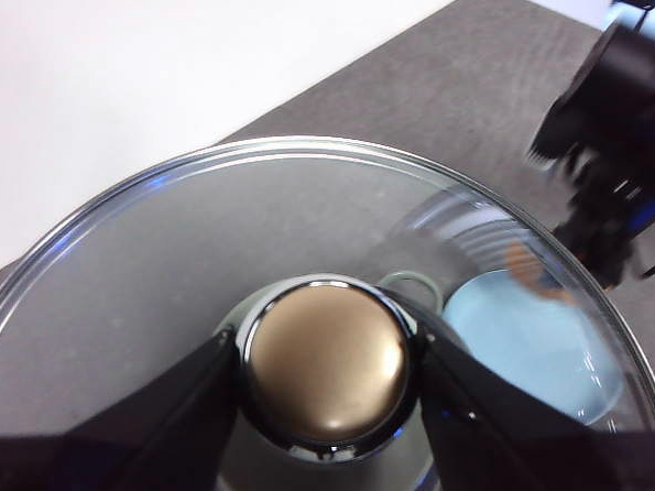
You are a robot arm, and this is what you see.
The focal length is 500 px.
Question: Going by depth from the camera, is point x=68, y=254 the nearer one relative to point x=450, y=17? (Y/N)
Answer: Y.

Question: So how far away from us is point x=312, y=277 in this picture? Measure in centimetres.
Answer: 11.9 cm.

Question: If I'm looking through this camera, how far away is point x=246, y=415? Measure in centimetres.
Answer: 11.0 cm.

